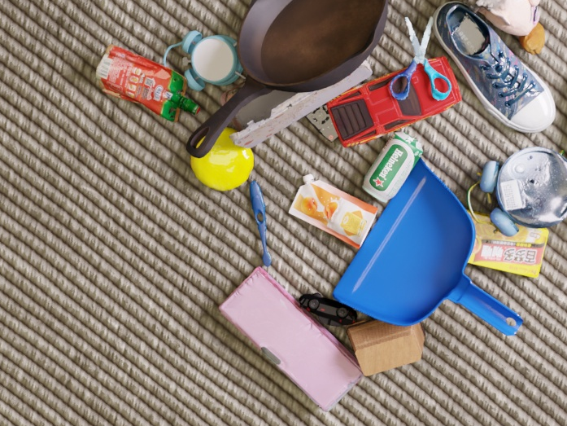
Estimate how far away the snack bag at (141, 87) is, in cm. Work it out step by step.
Opposite edges: (98, 63), (199, 107)
Actual size across the line of sight ≈ 16.1 cm
Size in the image = √((199 - 98)² + (107 - 63)²) = 110 px
Focal length ≈ 750 px
Depth = focal length × actual size / size in the image = 750 × 16.1 / 110 = 109.8 cm
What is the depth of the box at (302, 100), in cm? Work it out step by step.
Opposite edges: (234, 144), (370, 62)
Actual size across the line of sight ≈ 22.6 cm
Size in the image = √((370 - 234)² + (144 - 62)²) = 159 px
Depth = focal length × actual size / size in the image = 750 × 22.6 / 159 = 106.6 cm
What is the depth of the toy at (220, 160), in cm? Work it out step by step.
Opposite edges: (205, 185), (250, 148)
Actual size across the line of sight ≈ 8.6 cm
Size in the image = √((250 - 205)² + (185 - 148)²) = 58 px
Depth = focal length × actual size / size in the image = 750 × 8.6 / 58 = 111.2 cm
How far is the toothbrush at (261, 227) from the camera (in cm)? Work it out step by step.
Opposite edges: (253, 180), (270, 266)
Actual size across the line of sight ≈ 13.2 cm
Size in the image = √((270 - 253)² + (266 - 180)²) = 88 px
Depth = focal length × actual size / size in the image = 750 × 13.2 / 88 = 112.5 cm
